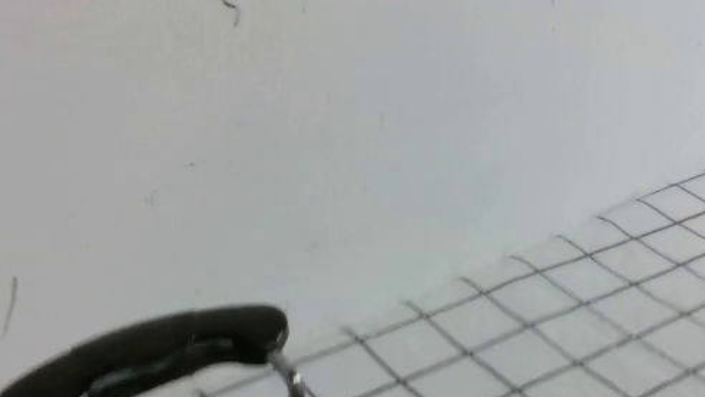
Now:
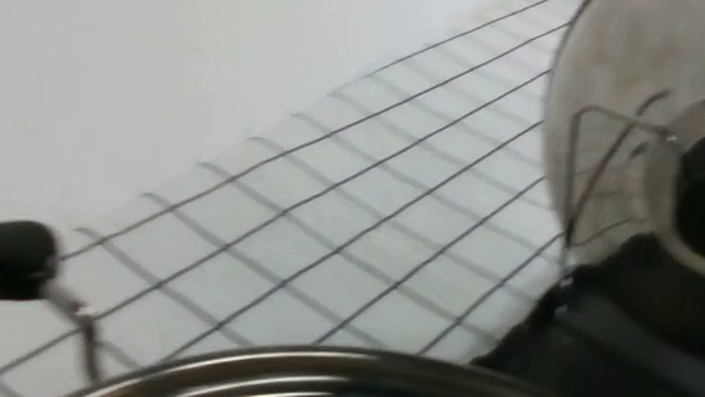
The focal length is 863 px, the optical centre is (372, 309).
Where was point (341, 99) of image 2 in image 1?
[605, 221]
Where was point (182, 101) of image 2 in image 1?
[444, 220]
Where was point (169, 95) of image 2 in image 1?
[432, 215]
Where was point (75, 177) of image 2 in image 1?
[344, 283]
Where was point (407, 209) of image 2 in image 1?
[658, 330]
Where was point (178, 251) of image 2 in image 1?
[424, 353]
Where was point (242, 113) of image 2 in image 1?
[501, 233]
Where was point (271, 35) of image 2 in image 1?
[531, 163]
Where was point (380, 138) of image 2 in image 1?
[639, 260]
